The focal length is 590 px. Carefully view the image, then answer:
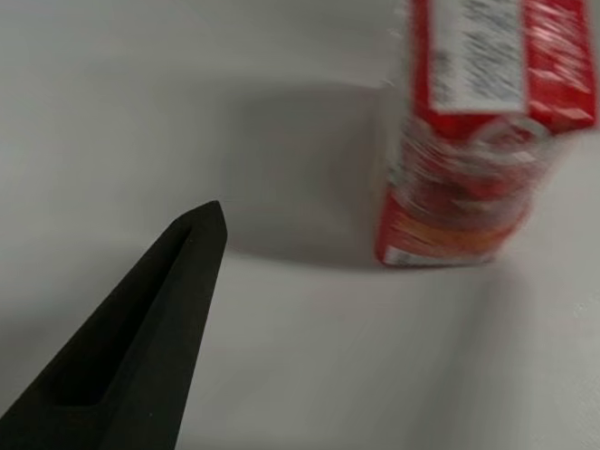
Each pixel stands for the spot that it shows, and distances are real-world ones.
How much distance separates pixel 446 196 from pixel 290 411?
8.0 cm

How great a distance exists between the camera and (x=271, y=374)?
0.518 ft

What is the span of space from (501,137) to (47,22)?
162 millimetres

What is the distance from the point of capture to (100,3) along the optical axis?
0.20 metres

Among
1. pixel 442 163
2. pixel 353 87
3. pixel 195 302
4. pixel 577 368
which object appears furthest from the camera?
pixel 353 87

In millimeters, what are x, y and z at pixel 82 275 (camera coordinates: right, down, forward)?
(-57, 14, 171)

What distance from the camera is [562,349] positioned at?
0.497ft

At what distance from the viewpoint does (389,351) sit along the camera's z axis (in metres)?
0.16

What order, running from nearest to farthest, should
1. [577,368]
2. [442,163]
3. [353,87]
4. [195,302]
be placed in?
[442,163]
[195,302]
[577,368]
[353,87]

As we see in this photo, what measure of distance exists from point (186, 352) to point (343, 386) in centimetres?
6.1

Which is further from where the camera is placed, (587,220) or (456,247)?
(587,220)

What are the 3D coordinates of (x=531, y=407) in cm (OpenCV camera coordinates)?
(6.2, 5.0, 14.8)

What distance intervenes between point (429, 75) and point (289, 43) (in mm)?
112

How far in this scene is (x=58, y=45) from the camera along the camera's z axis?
7.62 inches

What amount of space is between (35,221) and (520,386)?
141 millimetres

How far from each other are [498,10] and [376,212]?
90mm

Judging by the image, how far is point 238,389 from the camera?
157mm

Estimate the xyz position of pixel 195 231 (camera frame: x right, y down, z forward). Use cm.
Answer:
(-1.9, 0.1, 11.6)

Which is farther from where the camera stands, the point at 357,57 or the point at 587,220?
the point at 357,57

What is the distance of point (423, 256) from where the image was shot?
0.468ft

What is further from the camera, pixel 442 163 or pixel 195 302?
pixel 195 302

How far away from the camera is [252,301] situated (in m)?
0.16

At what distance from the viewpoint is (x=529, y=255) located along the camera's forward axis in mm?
160
